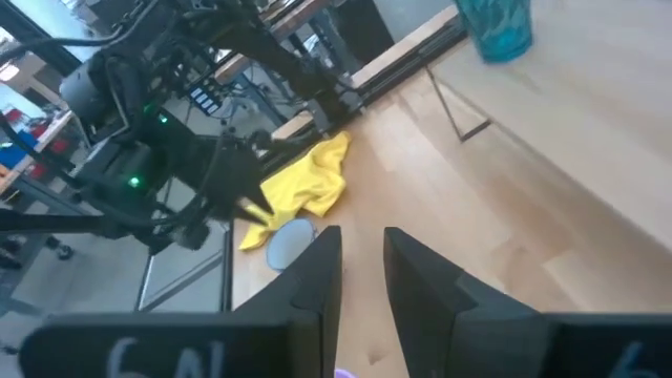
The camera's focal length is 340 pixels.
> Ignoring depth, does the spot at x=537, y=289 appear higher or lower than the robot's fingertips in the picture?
lower
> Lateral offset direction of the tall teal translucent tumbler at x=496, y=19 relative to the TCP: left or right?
right
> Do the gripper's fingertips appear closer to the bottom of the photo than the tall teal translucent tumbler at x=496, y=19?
yes
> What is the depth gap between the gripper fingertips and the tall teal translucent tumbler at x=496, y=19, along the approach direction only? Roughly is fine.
roughly 13 in
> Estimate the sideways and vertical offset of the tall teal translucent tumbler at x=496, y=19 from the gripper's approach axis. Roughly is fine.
7 in to the right, 4 in up
